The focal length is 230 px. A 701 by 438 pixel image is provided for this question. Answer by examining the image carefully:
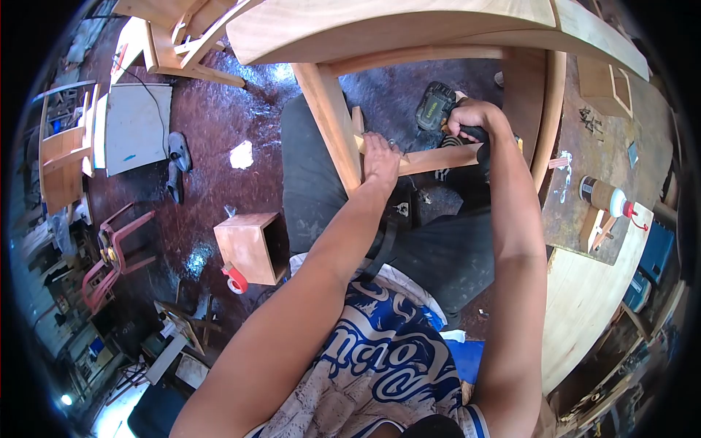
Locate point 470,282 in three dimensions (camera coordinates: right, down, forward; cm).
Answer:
(24.2, 10.9, 40.7)

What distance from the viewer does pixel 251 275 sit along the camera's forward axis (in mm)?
1043

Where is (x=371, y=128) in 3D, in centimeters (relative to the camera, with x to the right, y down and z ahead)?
(7.8, -42.3, 87.2)

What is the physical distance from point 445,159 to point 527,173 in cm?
30.5

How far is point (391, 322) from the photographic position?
1.019 ft

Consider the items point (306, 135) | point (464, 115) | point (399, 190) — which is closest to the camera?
point (464, 115)

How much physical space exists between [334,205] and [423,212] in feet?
2.135

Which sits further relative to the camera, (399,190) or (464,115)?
(399,190)

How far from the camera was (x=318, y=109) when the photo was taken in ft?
0.951

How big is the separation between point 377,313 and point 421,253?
18.2cm

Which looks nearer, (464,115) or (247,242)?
(464,115)

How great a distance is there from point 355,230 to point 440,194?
29.62 inches

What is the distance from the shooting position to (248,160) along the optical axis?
1.007 meters

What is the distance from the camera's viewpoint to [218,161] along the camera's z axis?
3.410 feet

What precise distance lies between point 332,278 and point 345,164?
0.676 feet

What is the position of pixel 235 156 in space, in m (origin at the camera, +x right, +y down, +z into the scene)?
(-0.619, -0.387, 1.017)

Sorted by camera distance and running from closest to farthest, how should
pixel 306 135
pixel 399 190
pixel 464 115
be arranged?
pixel 464 115, pixel 306 135, pixel 399 190

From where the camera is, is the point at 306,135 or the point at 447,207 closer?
the point at 306,135

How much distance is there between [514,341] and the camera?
0.179 meters

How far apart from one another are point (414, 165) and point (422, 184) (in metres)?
0.403

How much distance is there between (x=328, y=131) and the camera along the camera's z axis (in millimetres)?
319

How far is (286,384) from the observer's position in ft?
0.513

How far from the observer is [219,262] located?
1.347 meters
